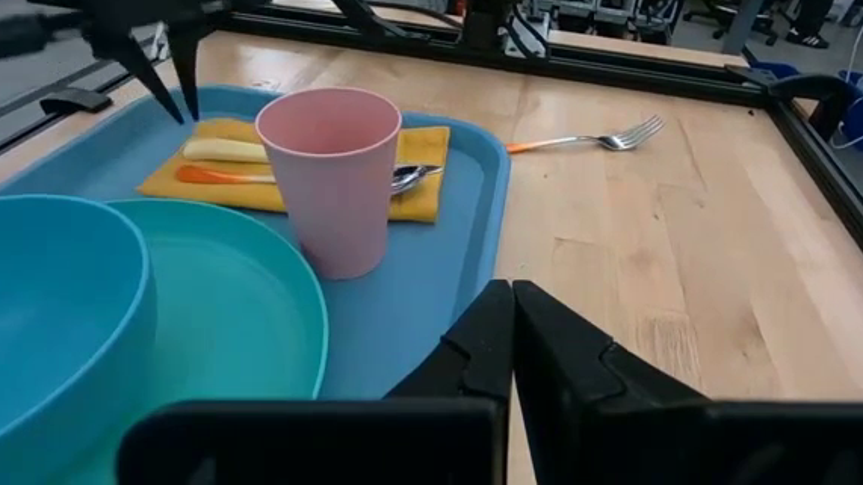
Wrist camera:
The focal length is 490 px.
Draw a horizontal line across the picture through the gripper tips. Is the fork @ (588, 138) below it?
no

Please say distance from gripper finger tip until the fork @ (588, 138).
42.8 cm

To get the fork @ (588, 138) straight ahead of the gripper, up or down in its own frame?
down

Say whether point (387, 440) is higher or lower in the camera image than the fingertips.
lower

